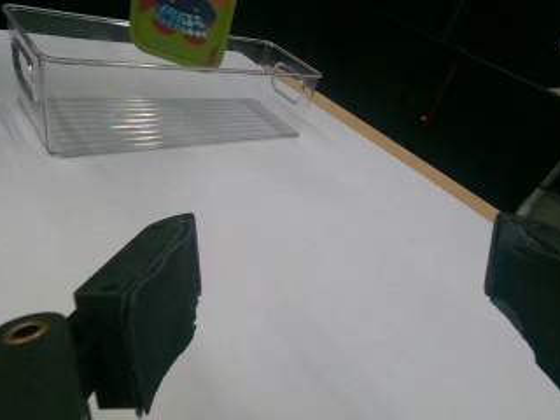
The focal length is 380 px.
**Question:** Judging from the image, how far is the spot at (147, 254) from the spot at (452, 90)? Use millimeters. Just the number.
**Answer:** 1923

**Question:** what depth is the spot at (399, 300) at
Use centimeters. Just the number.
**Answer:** 26.5

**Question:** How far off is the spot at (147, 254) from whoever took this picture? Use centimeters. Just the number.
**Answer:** 7.6

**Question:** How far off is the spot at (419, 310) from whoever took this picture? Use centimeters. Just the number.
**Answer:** 26.1

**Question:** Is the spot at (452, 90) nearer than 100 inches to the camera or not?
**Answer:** Yes.

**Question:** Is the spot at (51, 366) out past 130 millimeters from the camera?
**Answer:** No.

